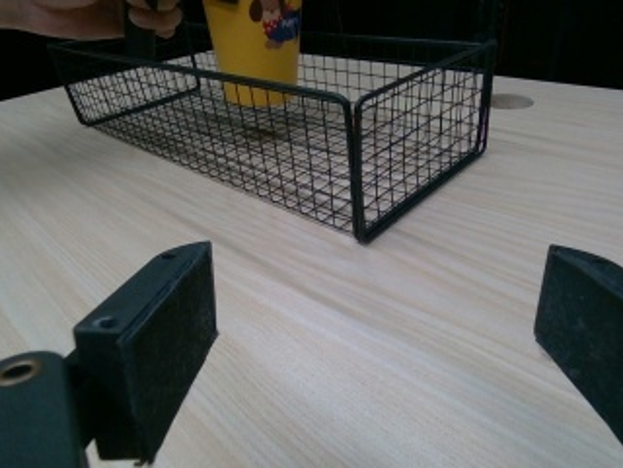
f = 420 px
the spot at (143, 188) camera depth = 31 centimeters
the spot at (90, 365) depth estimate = 6 centimeters
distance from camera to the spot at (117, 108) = 48 centimeters
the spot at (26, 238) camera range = 27 centimeters
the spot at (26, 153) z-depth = 40 centimeters
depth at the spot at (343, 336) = 18 centimeters
